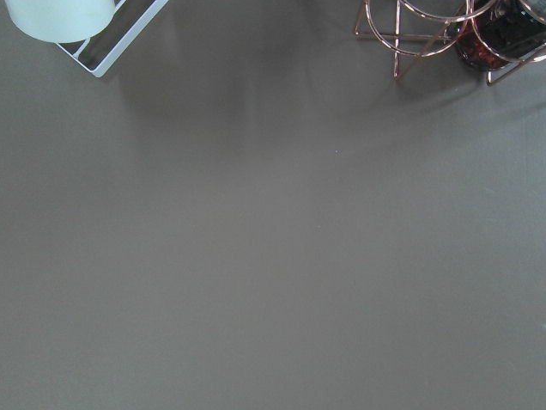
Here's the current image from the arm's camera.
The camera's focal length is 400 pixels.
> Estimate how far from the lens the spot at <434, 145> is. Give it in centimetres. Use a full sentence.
The estimated depth of the spot at <434, 145> from the camera is 38.6 cm.
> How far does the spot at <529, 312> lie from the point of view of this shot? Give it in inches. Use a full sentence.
Relative to the camera, the spot at <529, 312> sits at a depth of 14.9 in.
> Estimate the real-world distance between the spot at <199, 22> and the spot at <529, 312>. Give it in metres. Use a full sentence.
A straight line from the spot at <199, 22> to the spot at <529, 312> would be 0.423 m long.
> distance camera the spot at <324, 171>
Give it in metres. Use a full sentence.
In this image, the depth of the spot at <324, 171> is roughly 0.386 m.
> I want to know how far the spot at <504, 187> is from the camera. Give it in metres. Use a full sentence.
The camera sees the spot at <504, 187> at a depth of 0.383 m.
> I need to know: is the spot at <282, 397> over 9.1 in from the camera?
yes
